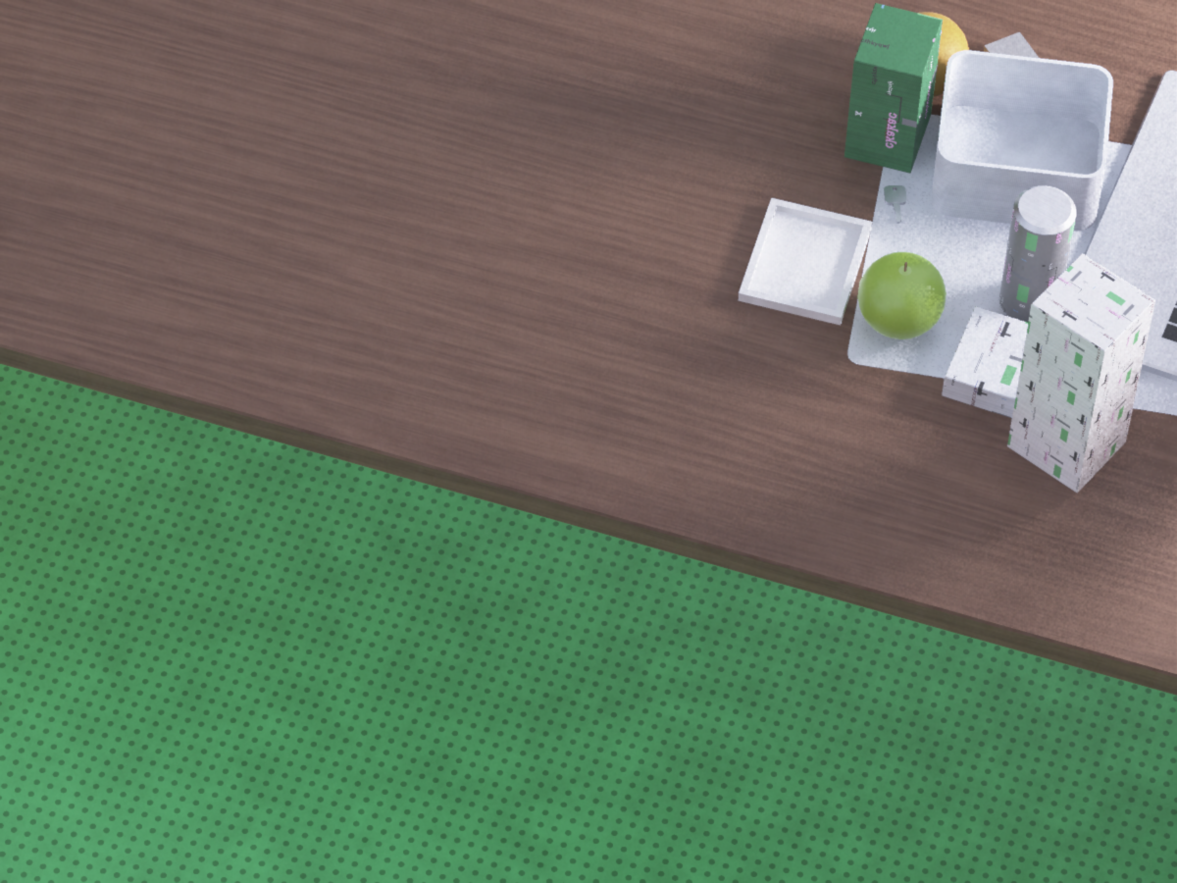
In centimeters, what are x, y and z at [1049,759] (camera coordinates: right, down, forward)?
(46.4, 32.0, 401.4)

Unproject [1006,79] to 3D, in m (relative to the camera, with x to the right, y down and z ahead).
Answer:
(0.374, -0.323, 3.565)

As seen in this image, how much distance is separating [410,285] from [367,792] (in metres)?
0.702

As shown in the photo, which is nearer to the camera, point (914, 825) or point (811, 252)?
point (811, 252)

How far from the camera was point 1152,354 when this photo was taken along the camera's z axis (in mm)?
3431

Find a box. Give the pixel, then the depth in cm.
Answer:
[987, 362], 340.4 cm

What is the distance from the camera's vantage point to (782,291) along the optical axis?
347.7 centimetres

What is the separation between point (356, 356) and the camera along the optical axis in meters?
3.435

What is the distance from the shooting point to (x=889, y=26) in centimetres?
348.4

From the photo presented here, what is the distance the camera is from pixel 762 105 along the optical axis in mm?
3604

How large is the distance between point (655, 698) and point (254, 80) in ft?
2.693

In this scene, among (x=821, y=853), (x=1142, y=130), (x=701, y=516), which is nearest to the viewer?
(x=701, y=516)

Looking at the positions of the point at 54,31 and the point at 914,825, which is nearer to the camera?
the point at 54,31

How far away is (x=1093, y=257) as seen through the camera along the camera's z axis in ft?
11.455

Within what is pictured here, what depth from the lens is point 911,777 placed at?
4.000 m

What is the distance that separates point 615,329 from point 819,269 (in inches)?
7.49

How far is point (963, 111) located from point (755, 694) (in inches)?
29.05

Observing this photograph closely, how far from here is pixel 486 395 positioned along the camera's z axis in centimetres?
341.2
